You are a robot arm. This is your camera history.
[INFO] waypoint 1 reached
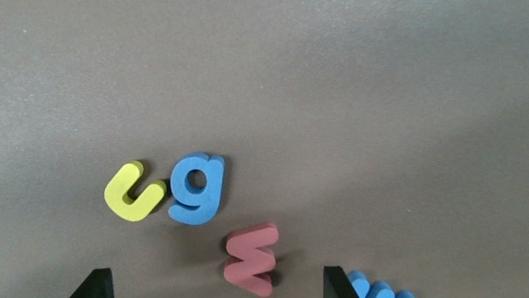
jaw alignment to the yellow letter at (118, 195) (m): 0.047 left / 0.035 up
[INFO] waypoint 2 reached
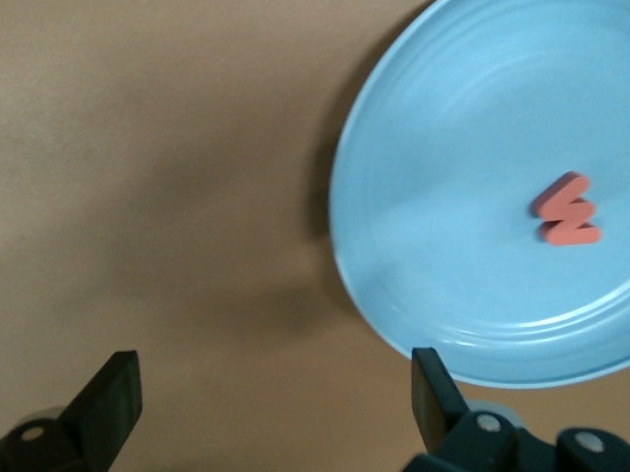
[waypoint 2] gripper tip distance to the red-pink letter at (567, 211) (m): 0.143
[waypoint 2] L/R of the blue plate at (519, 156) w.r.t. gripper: right
